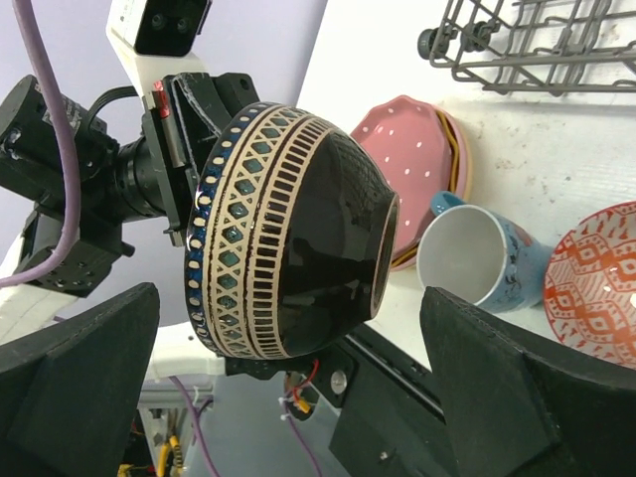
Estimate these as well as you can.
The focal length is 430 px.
**Which direction should the gripper move sideways to line up with the pink plate at column 398, row 133?**
right

**Camera-relative depth: does the pink plate at column 398, row 133 move closer or farther to get to the red patterned bowl at column 633, row 283?**
closer

**what side of the red patterned bowl at column 633, row 283 is the gripper on, horizontally speaking, in this image?**
left

**The pink plate at column 398, row 133 won't move. To reach it, does the red patterned bowl at column 633, row 283 go up or down in the image?**
up

